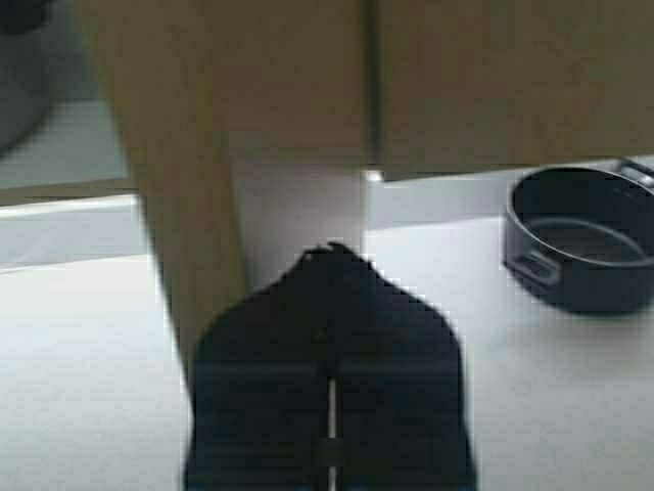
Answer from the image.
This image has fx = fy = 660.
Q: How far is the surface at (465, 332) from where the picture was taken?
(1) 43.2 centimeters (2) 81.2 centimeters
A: 2
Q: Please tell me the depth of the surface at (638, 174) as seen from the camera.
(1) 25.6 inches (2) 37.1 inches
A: 2
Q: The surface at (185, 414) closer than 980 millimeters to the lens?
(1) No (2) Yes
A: 2
